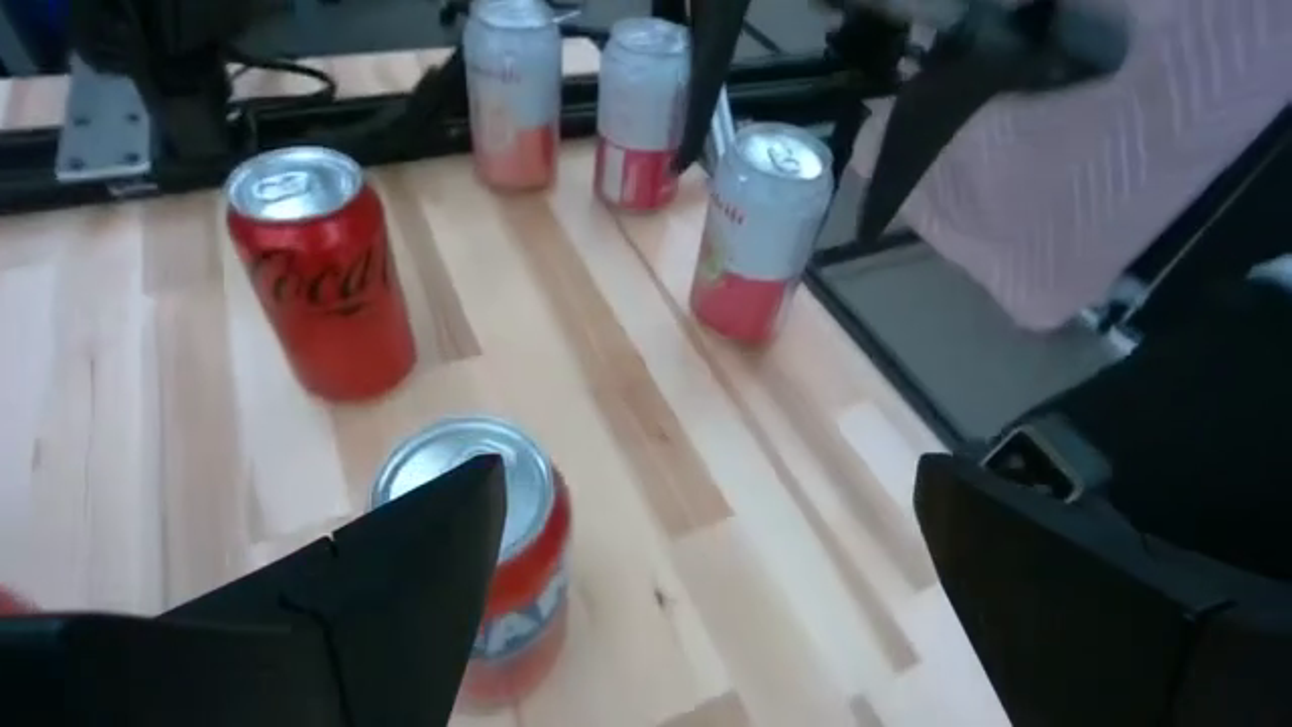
Query: If the picture were rotated 90 degrees to the right, would the red canned beverage at pixel (x=307, y=219) sit below or above the red can at pixel (x=521, y=625)?
Result: above
Query: Going left to right through the image, is the red can at pixel (x=521, y=625) the first of the red canned beverage at pixel (x=307, y=219) and the red can at pixel (x=521, y=625) you would count?
Result: no
